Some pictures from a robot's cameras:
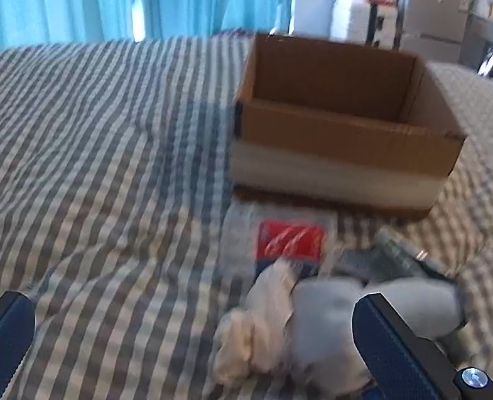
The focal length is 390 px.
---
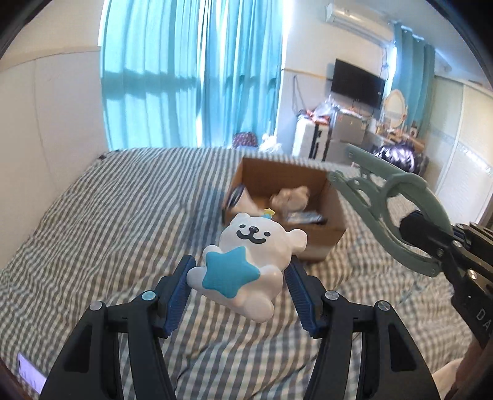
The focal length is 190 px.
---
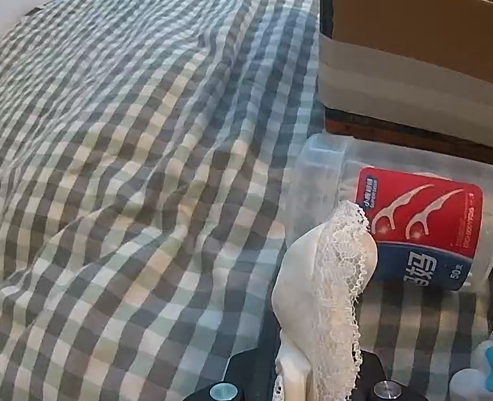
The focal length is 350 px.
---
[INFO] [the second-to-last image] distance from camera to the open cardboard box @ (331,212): 36.1 centimetres
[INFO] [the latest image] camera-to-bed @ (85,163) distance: 20.3 centimetres
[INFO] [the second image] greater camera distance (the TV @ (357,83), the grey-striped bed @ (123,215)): the TV
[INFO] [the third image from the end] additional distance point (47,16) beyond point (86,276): 73.8 centimetres
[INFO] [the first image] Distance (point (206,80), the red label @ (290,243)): 34.5 centimetres
